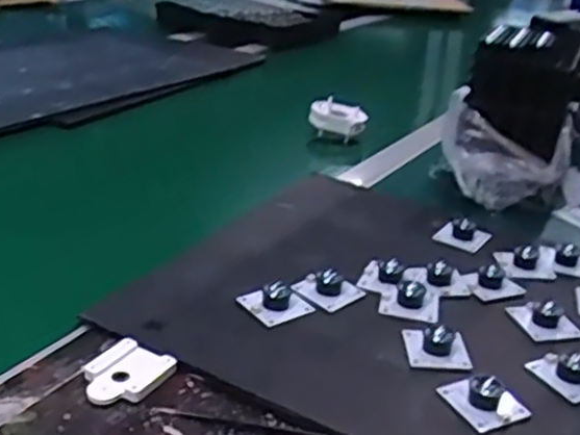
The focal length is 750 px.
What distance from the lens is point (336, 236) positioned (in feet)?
2.268

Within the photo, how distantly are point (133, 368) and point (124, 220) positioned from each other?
53.0 centimetres

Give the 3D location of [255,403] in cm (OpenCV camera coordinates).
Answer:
(-2.1, 11.6, 46.7)

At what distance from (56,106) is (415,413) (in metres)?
0.653

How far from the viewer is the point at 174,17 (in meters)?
1.512

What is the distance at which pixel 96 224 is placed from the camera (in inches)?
39.00

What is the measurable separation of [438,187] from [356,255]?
0.650ft

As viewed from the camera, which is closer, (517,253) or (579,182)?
(517,253)

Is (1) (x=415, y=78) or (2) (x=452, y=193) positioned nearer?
(2) (x=452, y=193)

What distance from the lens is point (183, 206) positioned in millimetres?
983

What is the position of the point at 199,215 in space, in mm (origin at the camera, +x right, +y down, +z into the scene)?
(-120, -2, 990)

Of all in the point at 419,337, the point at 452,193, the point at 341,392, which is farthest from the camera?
the point at 452,193

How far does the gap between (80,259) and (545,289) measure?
2.040ft

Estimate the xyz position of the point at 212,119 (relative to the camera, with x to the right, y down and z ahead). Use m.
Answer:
(-0.097, -0.124, 0.940)

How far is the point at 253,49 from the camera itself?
4.600ft

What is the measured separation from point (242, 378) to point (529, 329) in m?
0.232

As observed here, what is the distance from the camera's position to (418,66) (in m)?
2.852

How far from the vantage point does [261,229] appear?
677 mm

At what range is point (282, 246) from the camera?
659mm

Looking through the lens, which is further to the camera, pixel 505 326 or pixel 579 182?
pixel 579 182

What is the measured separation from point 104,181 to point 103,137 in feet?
0.195

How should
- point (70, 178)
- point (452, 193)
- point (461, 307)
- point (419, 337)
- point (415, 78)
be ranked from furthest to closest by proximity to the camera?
point (415, 78)
point (70, 178)
point (452, 193)
point (461, 307)
point (419, 337)

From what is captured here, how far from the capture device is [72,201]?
970 mm
